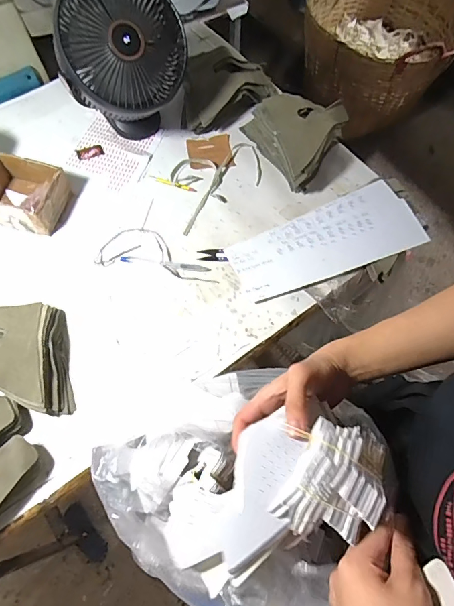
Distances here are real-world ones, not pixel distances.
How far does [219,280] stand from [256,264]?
0.07m

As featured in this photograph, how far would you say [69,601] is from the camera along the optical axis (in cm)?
112.9

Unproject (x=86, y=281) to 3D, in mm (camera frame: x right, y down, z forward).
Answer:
(-229, -34, 629)

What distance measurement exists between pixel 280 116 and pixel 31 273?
502mm

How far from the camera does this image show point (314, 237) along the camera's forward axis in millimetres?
646

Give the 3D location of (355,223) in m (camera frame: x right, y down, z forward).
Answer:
(0.219, -0.135, 0.655)

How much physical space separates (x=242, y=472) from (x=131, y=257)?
1.312 ft

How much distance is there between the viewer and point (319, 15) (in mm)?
1874

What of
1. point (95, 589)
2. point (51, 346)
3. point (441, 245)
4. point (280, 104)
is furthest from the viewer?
point (441, 245)

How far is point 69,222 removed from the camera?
685 millimetres

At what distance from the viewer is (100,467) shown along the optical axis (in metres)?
0.45

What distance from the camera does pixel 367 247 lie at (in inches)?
25.07

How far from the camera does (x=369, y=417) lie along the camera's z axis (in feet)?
1.48

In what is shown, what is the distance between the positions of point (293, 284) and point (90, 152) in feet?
1.54

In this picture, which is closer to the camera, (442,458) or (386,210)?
(442,458)

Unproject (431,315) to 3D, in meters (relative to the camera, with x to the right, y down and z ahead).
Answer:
(0.210, 0.013, 0.395)

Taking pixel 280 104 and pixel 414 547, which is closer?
pixel 414 547

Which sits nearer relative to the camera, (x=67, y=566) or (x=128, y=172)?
(x=128, y=172)

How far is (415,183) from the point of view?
1833 mm

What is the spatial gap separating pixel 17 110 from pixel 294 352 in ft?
2.50

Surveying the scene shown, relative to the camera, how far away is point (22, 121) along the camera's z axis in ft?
2.55

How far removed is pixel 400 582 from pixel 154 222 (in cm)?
57.6

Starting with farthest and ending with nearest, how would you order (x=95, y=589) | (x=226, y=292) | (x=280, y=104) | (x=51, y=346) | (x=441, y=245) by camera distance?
(x=441, y=245)
(x=95, y=589)
(x=280, y=104)
(x=226, y=292)
(x=51, y=346)
